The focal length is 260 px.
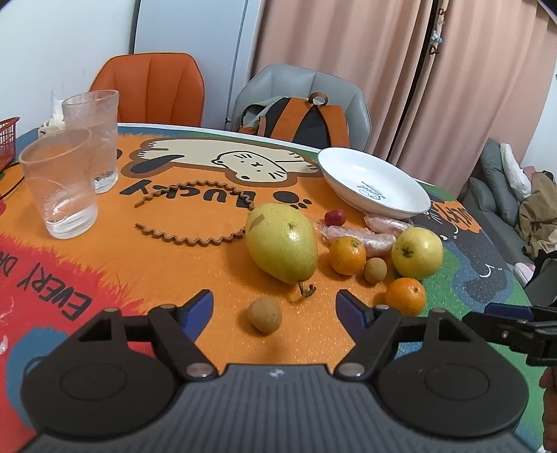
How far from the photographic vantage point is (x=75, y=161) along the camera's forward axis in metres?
0.181

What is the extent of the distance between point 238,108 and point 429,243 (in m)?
0.764

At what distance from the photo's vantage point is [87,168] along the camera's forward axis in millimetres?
205

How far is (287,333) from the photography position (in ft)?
0.658

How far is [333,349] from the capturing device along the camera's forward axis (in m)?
0.195

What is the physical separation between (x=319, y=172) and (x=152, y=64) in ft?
2.916

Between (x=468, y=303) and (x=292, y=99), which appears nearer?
(x=468, y=303)

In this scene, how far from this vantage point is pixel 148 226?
0.260m

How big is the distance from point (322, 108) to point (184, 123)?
0.538 m

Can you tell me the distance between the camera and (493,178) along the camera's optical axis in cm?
149.6

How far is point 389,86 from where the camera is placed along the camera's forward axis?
1306 mm

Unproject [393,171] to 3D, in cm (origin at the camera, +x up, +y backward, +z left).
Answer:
(11.8, -45.9, -23.1)

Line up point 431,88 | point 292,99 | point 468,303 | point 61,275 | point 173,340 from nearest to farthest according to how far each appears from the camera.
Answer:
point 173,340 < point 61,275 < point 468,303 < point 292,99 < point 431,88

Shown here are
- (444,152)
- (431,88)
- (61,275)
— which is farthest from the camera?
(444,152)

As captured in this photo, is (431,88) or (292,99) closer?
(292,99)

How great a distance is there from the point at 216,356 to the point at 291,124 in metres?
0.712

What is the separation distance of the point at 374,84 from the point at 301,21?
592mm

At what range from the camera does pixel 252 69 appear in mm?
1308

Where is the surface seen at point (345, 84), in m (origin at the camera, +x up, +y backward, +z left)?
(0.536, -0.811, -0.254)

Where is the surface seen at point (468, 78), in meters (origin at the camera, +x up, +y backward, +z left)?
(1.061, -1.171, -1.328)

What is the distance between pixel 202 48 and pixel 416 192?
0.997 m

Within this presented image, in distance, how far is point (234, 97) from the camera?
3.306 feet
